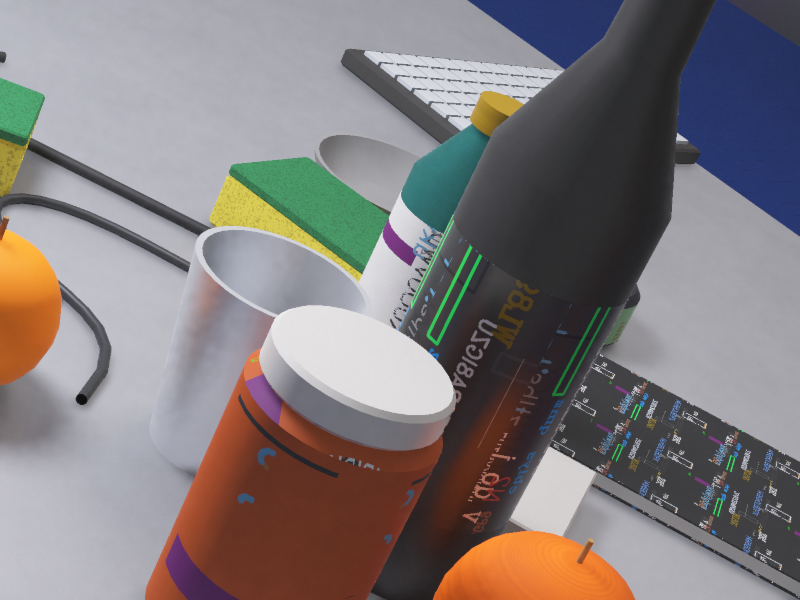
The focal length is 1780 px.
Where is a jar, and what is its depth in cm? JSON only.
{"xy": [310, 465], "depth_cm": 58.7}
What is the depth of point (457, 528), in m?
0.71
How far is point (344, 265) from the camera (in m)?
0.92
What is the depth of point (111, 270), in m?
0.87
